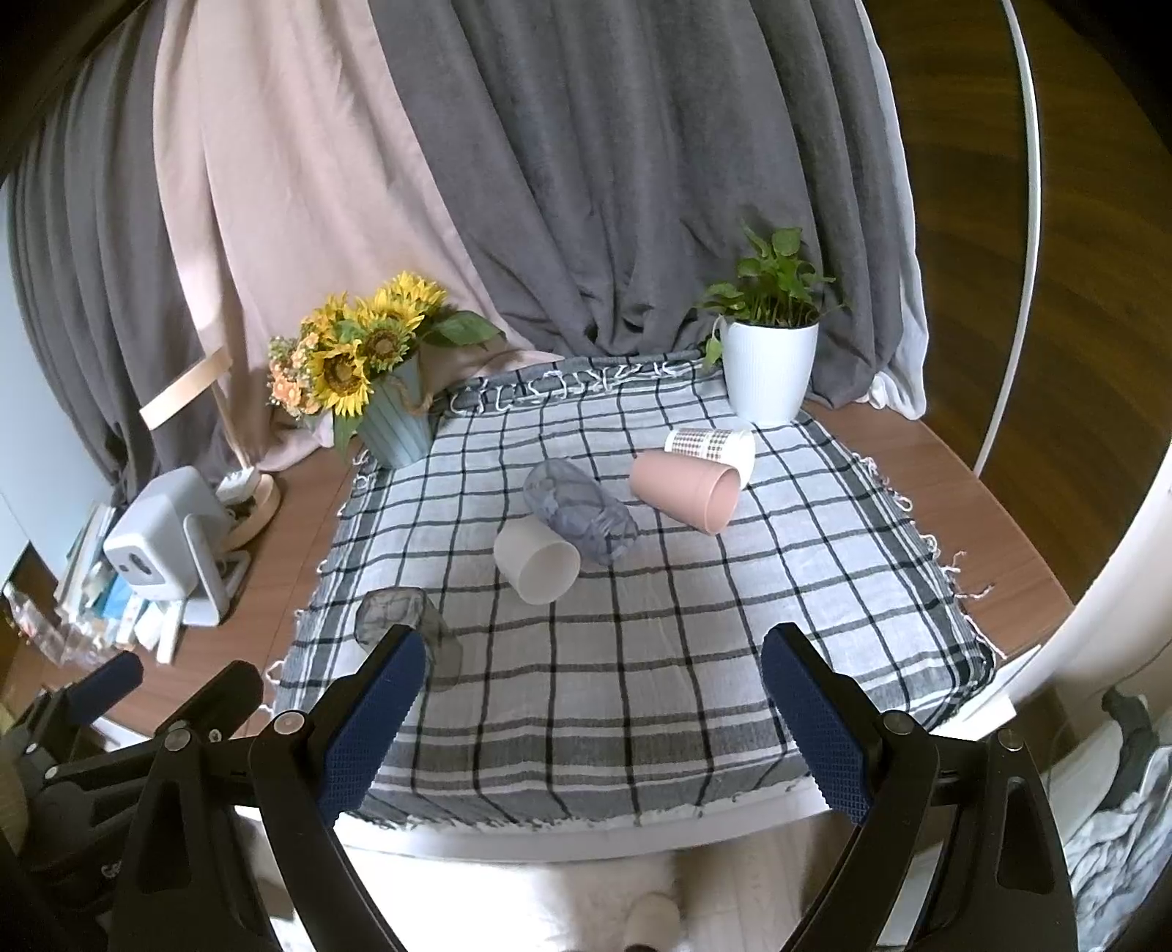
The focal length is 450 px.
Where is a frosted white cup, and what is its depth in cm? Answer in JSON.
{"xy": [539, 563], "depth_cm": 40.0}
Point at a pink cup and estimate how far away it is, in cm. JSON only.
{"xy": [697, 491], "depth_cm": 43.2}
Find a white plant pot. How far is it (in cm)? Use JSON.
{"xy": [767, 362], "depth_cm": 52.9}
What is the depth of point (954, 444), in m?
0.510
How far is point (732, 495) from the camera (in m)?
0.469
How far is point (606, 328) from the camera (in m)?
0.692
